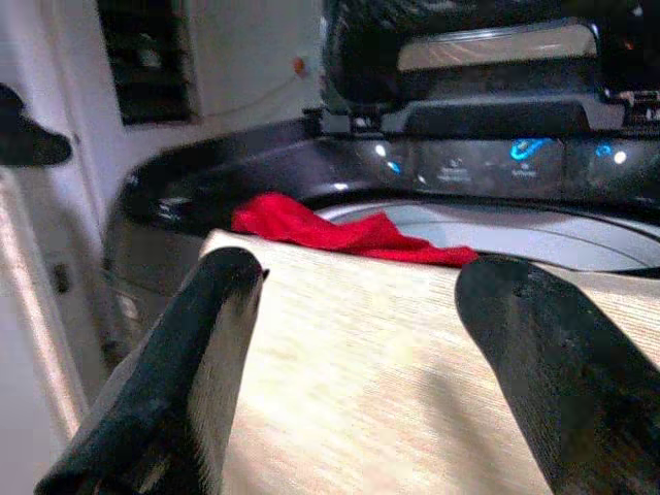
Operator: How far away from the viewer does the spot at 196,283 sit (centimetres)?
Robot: 8.1 centimetres
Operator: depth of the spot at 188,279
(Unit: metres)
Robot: 0.085 metres
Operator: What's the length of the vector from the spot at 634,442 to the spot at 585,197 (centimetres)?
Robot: 48.7 centimetres
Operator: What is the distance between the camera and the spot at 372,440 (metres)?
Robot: 0.180 metres
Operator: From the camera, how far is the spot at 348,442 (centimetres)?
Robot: 18.7 centimetres
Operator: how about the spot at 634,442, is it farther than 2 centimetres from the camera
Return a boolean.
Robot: true
